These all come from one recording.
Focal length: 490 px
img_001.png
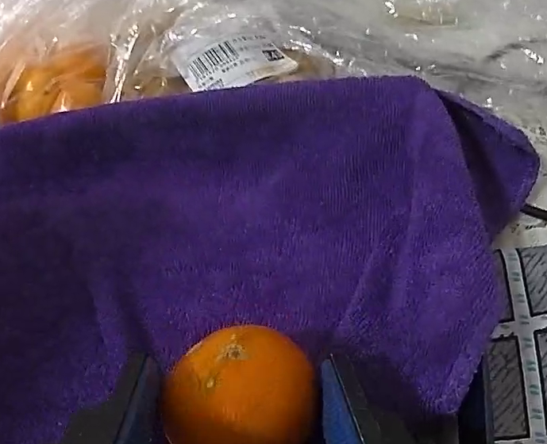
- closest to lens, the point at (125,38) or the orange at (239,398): the orange at (239,398)
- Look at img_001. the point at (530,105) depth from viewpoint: 21.0 cm
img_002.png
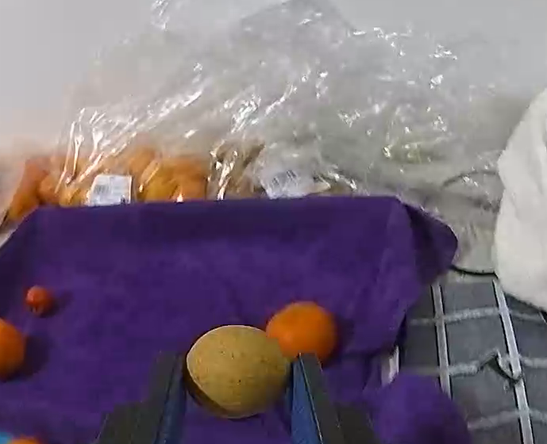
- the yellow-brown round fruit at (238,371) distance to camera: 10.4 cm
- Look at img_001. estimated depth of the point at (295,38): 21.2 cm
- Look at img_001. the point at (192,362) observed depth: 11.3 cm
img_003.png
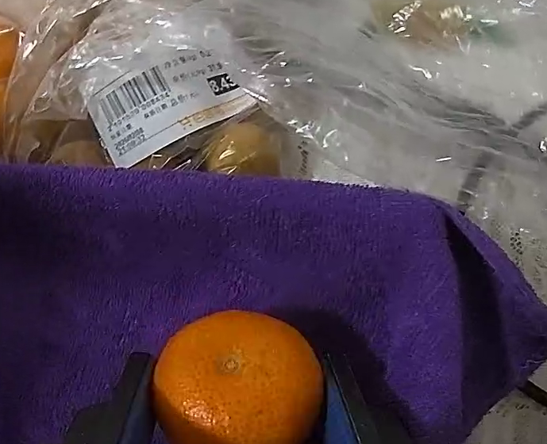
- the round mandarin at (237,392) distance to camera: 9.6 cm
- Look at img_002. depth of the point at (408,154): 41.2 cm
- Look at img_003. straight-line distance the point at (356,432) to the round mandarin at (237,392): 2.6 cm
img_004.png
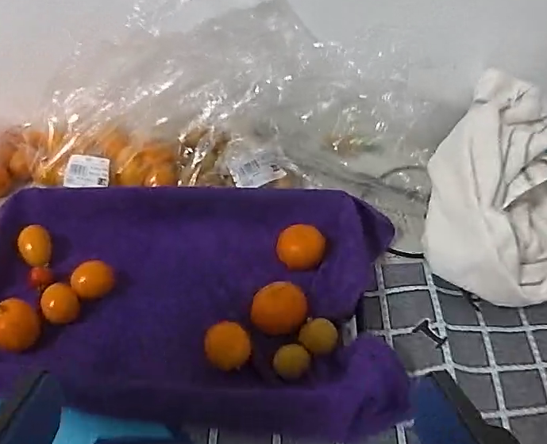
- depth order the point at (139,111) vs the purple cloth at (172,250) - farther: the point at (139,111)
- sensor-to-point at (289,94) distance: 48.4 cm
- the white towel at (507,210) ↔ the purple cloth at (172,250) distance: 29.2 cm
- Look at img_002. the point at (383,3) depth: 42.5 cm
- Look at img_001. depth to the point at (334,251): 16.7 cm
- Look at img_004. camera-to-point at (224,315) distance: 37.1 cm
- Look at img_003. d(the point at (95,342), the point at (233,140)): 7.6 cm
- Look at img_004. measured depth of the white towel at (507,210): 38.0 cm
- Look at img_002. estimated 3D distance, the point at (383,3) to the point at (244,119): 17.5 cm
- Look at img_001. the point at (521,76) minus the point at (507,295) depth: 7.0 cm
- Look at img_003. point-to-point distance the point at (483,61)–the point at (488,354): 10.8 cm
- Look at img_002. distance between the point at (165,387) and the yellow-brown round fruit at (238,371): 1.7 cm
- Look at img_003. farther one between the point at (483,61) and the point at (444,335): the point at (483,61)
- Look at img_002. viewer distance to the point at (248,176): 40.5 cm
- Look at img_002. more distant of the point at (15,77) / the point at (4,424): the point at (15,77)
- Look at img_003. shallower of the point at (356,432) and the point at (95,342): the point at (356,432)
